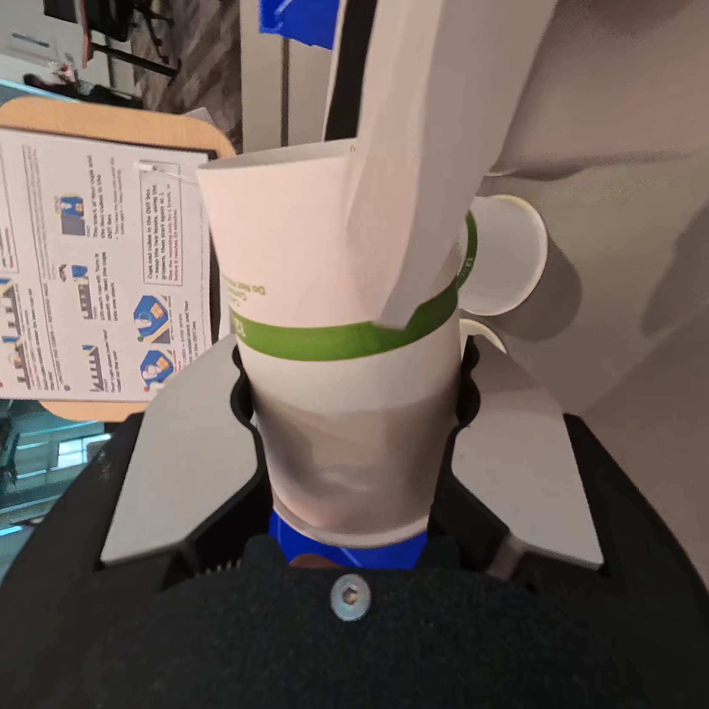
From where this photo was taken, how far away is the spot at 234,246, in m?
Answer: about 0.076 m
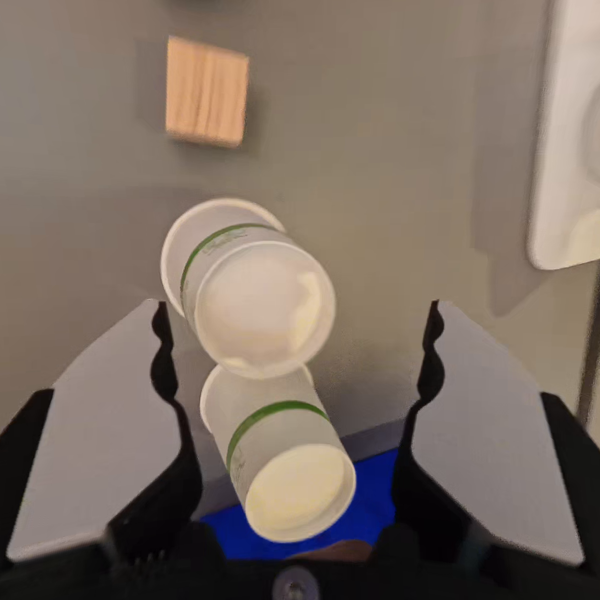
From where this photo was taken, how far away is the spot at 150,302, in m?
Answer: about 0.118 m
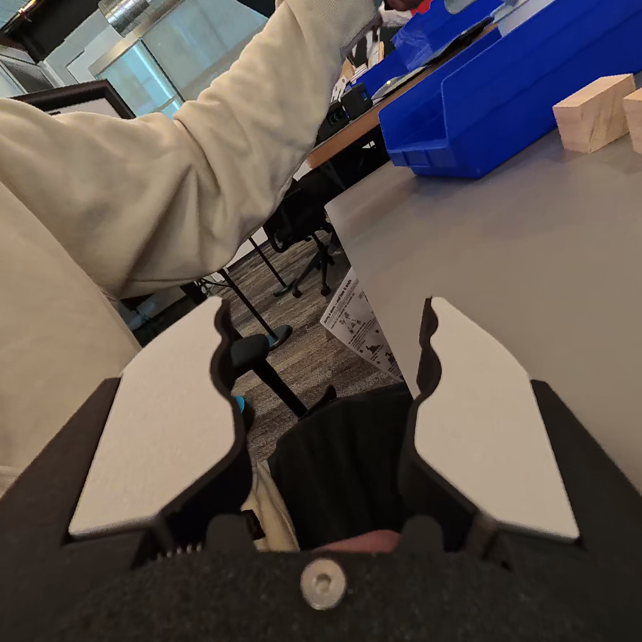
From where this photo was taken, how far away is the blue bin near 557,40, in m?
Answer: about 0.340 m
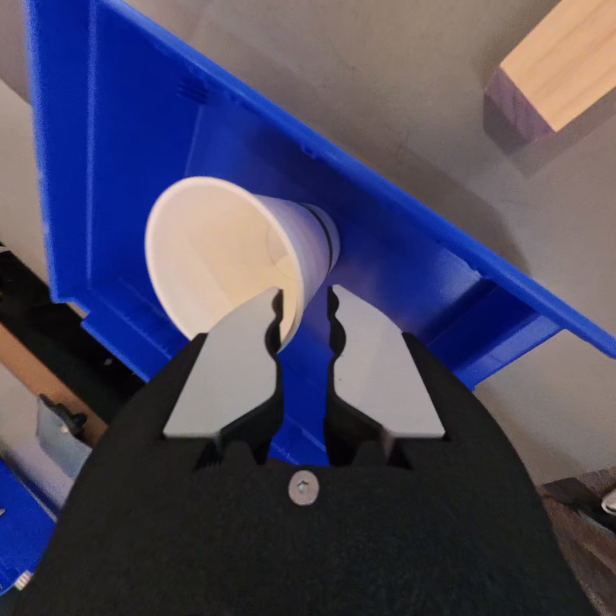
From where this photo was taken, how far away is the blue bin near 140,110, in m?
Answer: about 0.177 m
